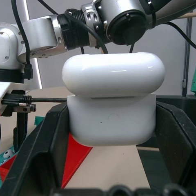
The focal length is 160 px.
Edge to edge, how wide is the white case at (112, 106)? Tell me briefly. roughly 4.9 cm
